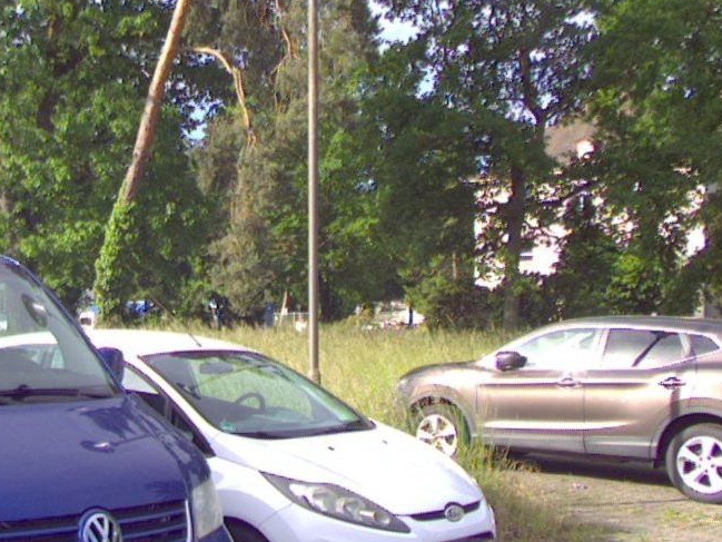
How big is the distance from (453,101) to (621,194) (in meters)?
6.34

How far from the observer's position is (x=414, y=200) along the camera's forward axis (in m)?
43.2

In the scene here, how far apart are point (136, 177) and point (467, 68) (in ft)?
68.8

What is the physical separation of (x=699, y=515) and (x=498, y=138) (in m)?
33.5

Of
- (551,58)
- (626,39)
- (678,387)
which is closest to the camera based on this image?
(678,387)

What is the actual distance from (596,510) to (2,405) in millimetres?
7041

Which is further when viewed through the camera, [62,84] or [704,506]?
[62,84]

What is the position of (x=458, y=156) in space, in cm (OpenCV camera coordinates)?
(348, -426, 4521)

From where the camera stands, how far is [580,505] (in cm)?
1005

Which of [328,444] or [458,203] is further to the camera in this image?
[458,203]

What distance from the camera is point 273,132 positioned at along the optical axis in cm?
3331

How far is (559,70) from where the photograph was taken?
46328 mm

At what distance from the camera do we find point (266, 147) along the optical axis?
107 feet

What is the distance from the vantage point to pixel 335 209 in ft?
226

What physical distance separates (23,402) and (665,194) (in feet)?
146

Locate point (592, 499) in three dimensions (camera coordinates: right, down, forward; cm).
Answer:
(194, 193, 1047)

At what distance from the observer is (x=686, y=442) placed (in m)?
10.9

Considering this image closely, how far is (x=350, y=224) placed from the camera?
6150 cm

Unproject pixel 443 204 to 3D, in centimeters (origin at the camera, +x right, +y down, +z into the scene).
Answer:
(287, -244, 4407)

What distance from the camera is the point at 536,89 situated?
147ft

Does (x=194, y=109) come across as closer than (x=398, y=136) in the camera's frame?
Yes

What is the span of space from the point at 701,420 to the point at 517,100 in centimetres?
2983

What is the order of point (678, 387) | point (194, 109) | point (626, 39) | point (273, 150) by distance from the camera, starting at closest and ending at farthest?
1. point (678, 387)
2. point (273, 150)
3. point (194, 109)
4. point (626, 39)
